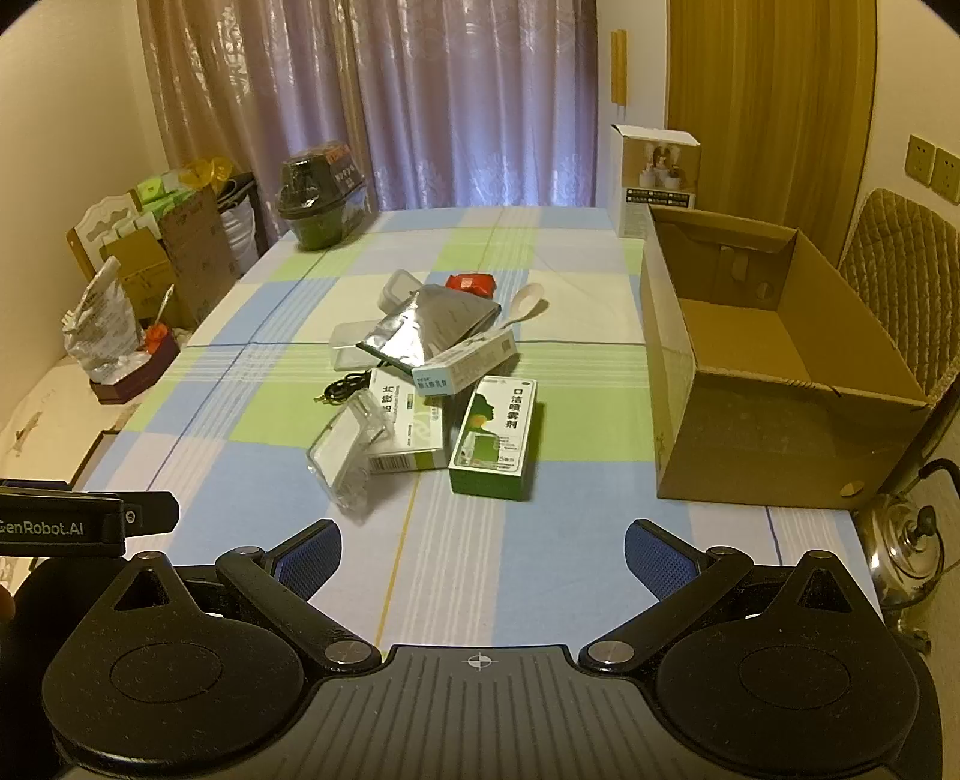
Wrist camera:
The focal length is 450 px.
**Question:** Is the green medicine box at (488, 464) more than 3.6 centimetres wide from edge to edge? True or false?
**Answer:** true

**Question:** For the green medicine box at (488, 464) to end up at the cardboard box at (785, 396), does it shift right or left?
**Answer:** right

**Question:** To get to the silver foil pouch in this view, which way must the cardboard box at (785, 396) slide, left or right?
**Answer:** left

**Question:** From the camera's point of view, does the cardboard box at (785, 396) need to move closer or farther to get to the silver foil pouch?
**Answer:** farther

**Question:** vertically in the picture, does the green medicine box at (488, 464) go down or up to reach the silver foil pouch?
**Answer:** up

